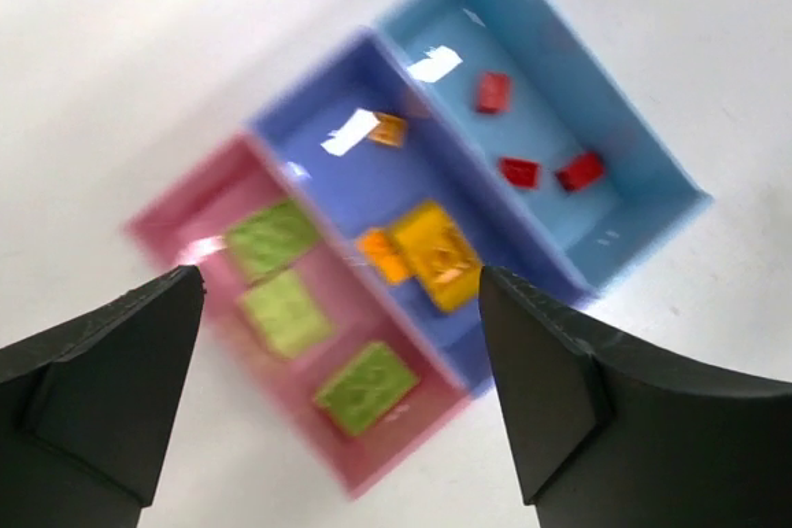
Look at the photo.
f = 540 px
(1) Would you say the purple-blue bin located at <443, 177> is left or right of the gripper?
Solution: Right.
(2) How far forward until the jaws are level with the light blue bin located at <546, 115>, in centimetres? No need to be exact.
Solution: 17 centimetres.
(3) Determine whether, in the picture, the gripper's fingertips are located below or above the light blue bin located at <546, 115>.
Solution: Below.
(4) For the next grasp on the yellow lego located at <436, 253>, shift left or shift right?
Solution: Right.
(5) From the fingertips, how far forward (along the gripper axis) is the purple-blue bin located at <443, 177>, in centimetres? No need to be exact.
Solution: 14 centimetres.
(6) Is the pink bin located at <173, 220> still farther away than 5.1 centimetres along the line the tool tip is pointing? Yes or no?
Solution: Yes.
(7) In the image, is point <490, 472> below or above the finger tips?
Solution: Below.
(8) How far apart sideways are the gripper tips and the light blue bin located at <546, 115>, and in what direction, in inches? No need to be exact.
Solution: 5 inches to the right.
